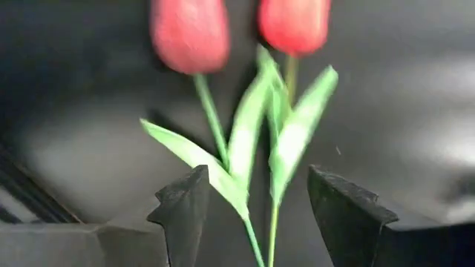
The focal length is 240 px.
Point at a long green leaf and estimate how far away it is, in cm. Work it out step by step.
Location: (302, 121)
Endpoints: (271, 185), (328, 67)
Size in the image = √((328 − 271)² + (185 − 67)²) = 131 px
Physical size ≈ 10.4 cm
Depth = focal length × physical size ÷ size in the image = 240 × 10.4 ÷ 131 = 19.1 cm
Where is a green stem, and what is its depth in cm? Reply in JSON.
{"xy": [198, 77], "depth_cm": 15.1}
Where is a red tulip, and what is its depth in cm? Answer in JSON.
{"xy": [190, 34], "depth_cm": 12.3}
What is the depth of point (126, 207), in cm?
17.6
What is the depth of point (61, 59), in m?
0.130
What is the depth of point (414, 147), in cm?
24.1
